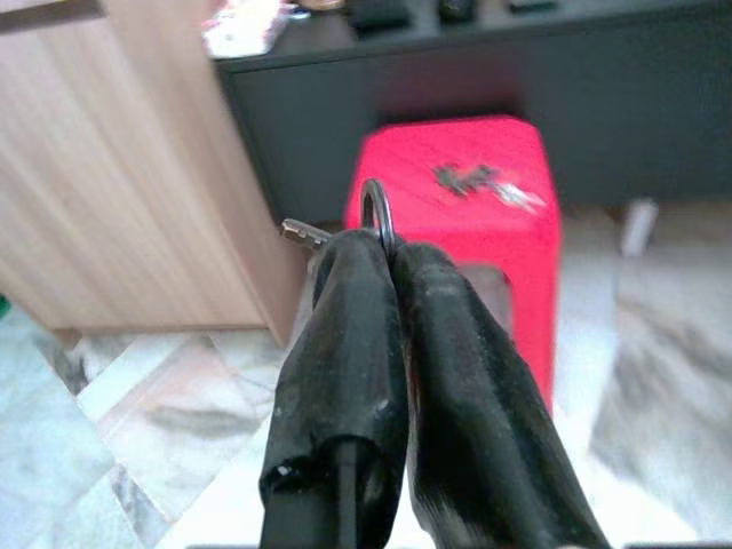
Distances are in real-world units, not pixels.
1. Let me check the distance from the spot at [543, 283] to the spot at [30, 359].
Approximately 121.4 centimetres.
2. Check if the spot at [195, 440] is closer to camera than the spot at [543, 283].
Nope.
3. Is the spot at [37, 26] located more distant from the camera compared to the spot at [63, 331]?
Nope.
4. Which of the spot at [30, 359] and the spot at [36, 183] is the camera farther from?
The spot at [30, 359].
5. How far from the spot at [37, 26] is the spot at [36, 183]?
Approximately 28.3 centimetres.
